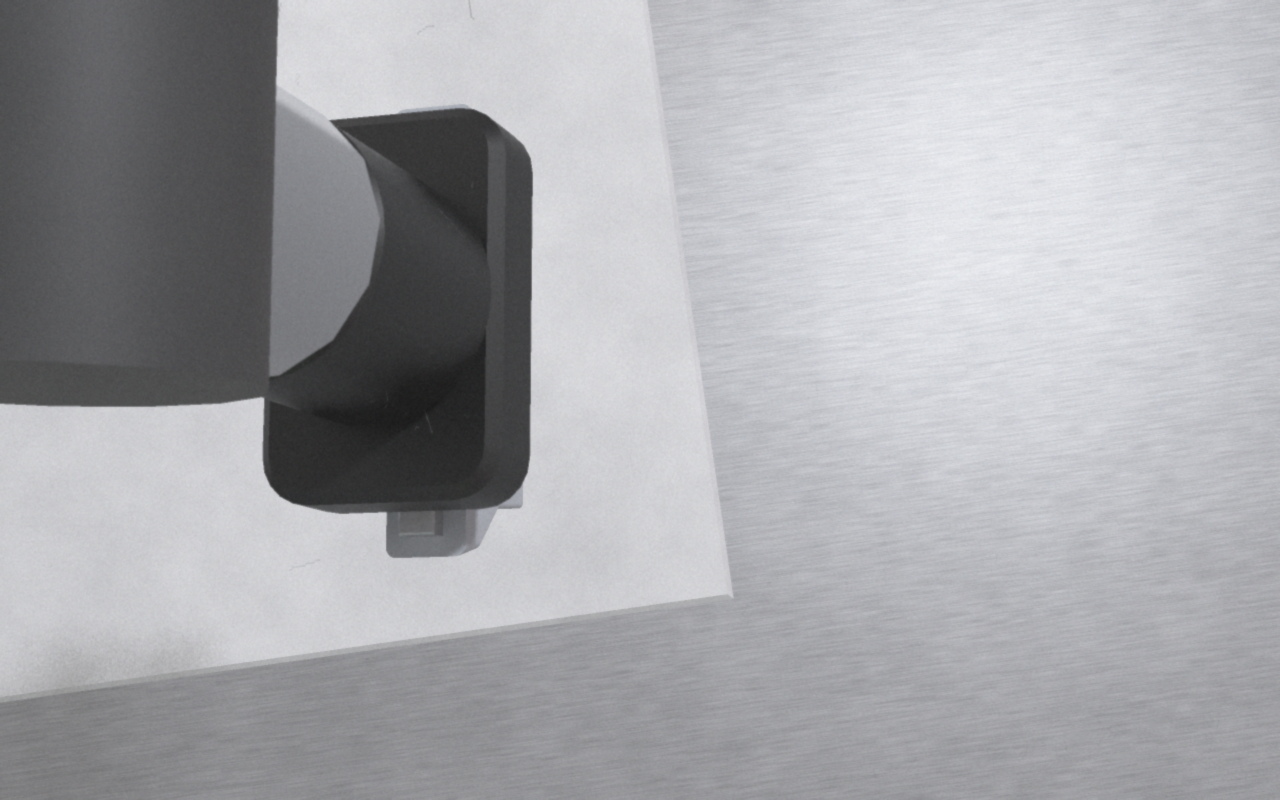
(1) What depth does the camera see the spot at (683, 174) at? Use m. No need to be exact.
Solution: 1.7 m
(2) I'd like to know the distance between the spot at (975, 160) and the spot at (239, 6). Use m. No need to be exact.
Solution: 1.4 m
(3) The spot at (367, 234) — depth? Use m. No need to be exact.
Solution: 0.4 m
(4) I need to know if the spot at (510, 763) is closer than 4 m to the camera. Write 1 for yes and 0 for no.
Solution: 1
